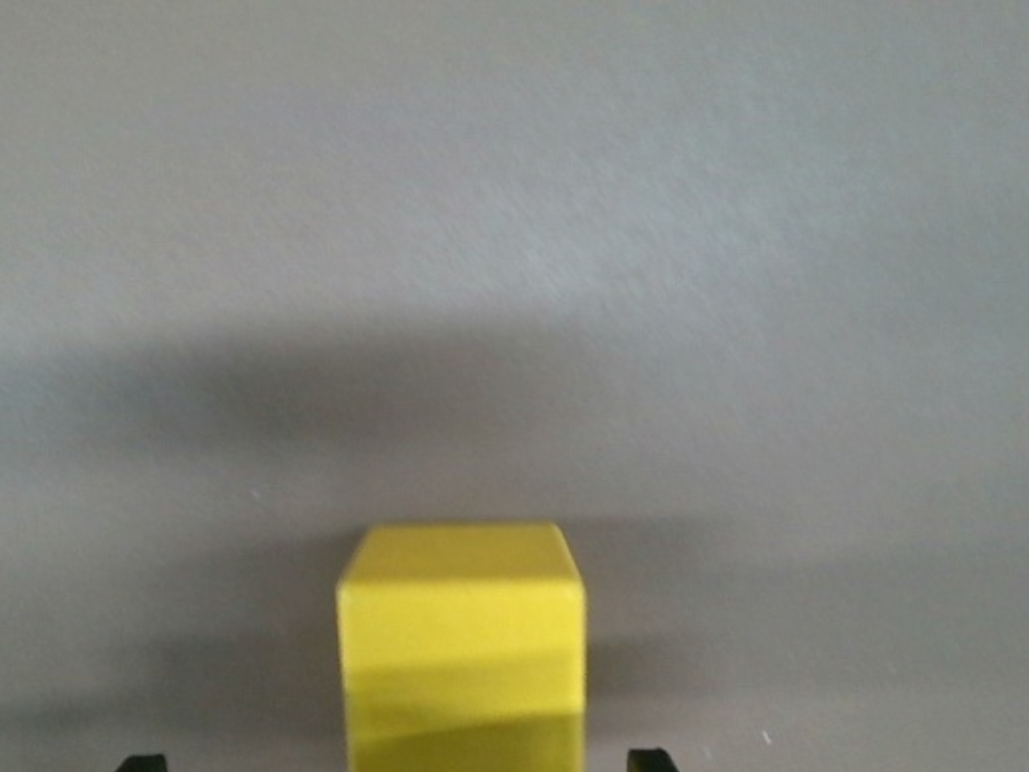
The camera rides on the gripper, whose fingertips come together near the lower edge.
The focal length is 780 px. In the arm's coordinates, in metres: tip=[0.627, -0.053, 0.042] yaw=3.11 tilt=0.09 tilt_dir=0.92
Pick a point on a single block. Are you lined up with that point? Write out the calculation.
Single block: pixel (463, 660)
Where the gripper would land: (403, 749)
Gap right in the image ≈ 0.013 m
Gap up in the image ≈ 0.021 m
Image right, in the arm's axes = (cos(yaw), sin(yaw)) = (cos(3.11), sin(3.11)) = (-1.000, 0.032)
Image up, in the arm's axes = (-sin(yaw), cos(yaw)) = (-0.032, -1.000)
Move = gap right * image right + gap up * image up = 0.013 * (-1.000, 0.032) + 0.021 * (-0.032, -1.000) = (-0.014, -0.021) m
New position = tip + move = (0.627, -0.053) + (-0.014, -0.021) = (0.613, -0.074) m
Length of the move = sqrt((-0.014)^2 + (-0.021)^2) = 0.025 m
Lined up (within 0.02 m)? 0.025 >= 0.02, so no
